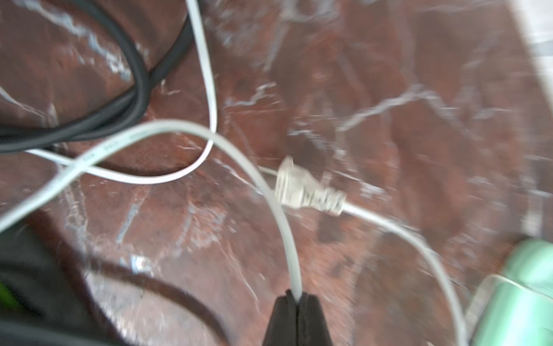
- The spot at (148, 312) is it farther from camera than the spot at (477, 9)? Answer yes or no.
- No.
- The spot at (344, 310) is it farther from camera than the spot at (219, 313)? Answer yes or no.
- Yes.
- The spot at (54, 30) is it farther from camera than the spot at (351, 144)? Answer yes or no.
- No.
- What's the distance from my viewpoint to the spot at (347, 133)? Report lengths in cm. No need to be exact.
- 19 cm.
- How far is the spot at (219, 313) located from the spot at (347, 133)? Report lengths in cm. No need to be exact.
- 15 cm.
